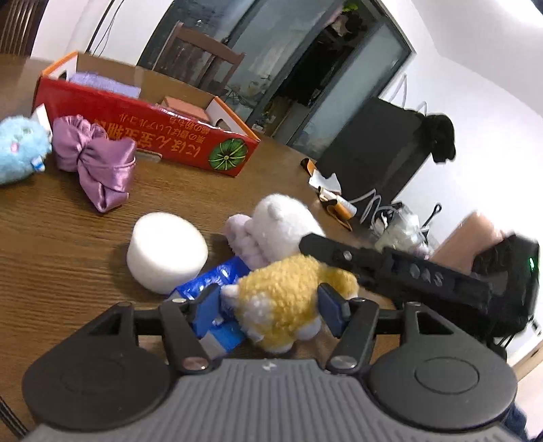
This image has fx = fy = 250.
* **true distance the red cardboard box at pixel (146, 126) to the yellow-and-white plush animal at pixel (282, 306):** 25.8cm
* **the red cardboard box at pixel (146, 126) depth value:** 26.2cm
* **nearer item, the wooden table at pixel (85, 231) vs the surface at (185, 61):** The wooden table at pixel (85, 231)
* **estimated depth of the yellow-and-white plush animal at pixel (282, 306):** 14.6cm
